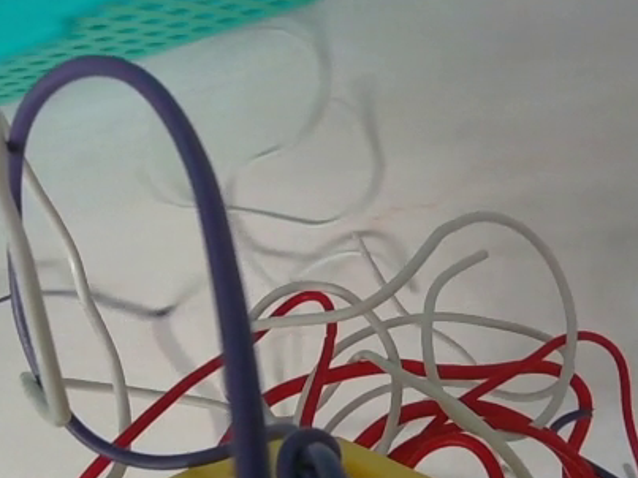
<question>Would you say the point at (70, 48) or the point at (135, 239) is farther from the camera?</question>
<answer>the point at (135, 239)</answer>
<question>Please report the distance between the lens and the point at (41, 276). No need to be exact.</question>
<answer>0.28m</answer>
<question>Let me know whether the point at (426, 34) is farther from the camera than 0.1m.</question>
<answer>yes</answer>
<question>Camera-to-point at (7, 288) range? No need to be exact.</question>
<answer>0.29m</answer>
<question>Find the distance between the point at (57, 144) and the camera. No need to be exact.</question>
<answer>0.28m</answer>
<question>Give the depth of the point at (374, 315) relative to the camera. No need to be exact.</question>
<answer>0.20m</answer>
